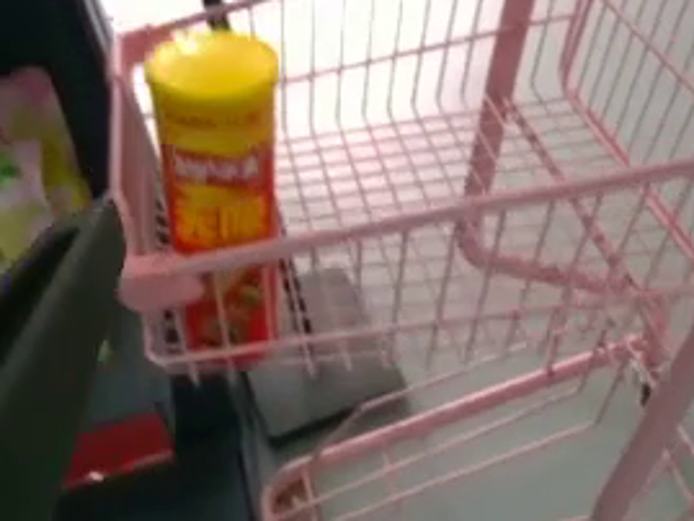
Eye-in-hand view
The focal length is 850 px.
How far does point <442, 517> lie from the point of view of this shot?
1154 mm
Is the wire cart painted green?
No, it's pink.
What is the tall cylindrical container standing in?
A wire shopping cart
Need to know the nearer one: the yellow lid seen at <212, 68> or point <119, 509>.
the yellow lid seen at <212, 68>
How far does point <313, 439> lie from the point of view of this shot?
1229 mm
What is the depth value of point <251, 439>?
1165 mm
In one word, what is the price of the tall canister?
Unknown
